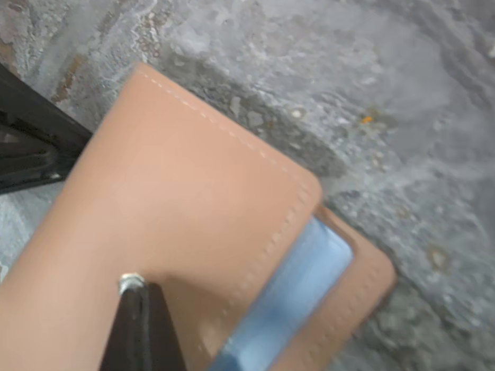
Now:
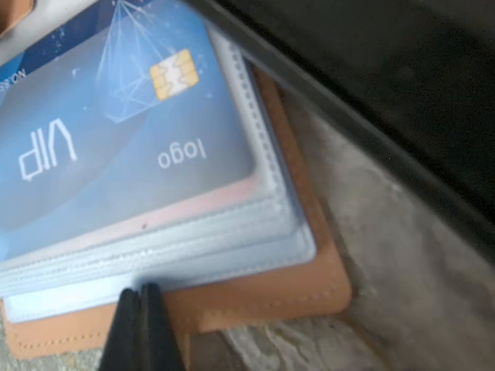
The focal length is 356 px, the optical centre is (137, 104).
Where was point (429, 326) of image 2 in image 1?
out of view
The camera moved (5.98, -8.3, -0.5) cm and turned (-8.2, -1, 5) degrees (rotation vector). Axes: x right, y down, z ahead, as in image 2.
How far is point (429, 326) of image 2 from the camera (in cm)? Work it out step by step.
Match in image 1: out of view, so can't triangulate
Depth ≈ 7.3 cm
